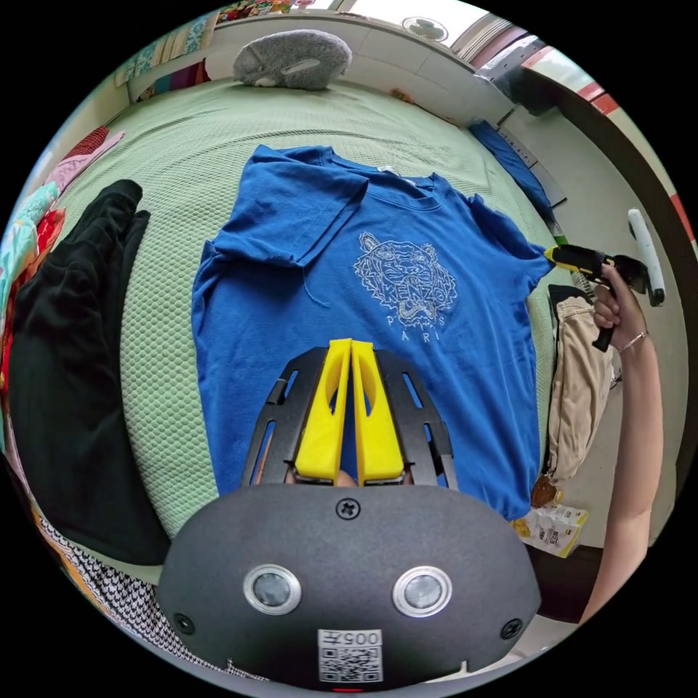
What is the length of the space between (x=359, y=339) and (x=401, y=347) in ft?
0.139

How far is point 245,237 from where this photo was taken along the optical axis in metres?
0.145

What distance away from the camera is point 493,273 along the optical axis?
0.837ft

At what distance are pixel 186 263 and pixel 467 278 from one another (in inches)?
12.66

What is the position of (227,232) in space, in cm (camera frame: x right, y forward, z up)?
(-11.4, 14.7, 11.2)

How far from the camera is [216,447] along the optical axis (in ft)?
0.432

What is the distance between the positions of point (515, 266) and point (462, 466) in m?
0.316

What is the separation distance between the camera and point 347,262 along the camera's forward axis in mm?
190

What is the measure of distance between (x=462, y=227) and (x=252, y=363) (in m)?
0.342

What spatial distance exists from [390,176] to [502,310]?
0.244 meters

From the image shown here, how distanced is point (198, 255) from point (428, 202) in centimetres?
29.9

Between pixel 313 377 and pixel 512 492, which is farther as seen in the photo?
pixel 512 492

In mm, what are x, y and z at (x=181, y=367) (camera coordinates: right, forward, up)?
(-142, 134, -12)

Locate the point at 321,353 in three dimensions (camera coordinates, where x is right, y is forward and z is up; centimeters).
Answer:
(-1.6, 11.0, 0.0)

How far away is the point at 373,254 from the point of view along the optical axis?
20.2cm

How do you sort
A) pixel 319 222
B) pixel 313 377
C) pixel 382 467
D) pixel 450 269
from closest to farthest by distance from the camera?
pixel 382 467 → pixel 313 377 → pixel 319 222 → pixel 450 269

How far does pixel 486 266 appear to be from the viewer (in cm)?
25.5

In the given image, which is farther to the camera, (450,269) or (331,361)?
(450,269)

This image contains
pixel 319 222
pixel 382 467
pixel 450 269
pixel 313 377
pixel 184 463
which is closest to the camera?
pixel 382 467

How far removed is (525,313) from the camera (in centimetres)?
24.6

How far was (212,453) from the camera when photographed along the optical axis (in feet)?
0.430

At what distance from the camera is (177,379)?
132 mm

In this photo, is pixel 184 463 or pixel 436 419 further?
pixel 184 463
